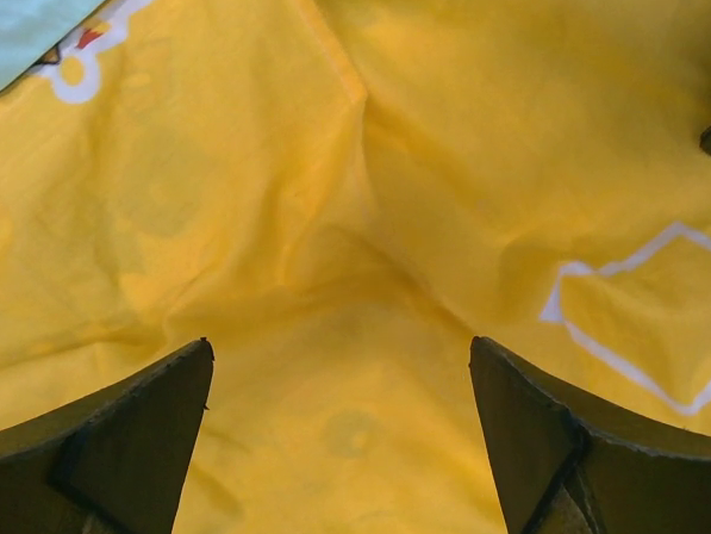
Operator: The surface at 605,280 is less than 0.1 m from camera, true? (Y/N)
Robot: N
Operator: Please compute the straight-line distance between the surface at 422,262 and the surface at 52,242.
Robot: Estimated: 0.18 m.
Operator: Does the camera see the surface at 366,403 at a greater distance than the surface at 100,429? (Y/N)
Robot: Y
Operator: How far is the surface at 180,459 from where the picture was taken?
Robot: About 0.12 m from the camera.
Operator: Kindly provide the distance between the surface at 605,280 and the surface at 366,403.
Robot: Somewhere around 0.13 m.
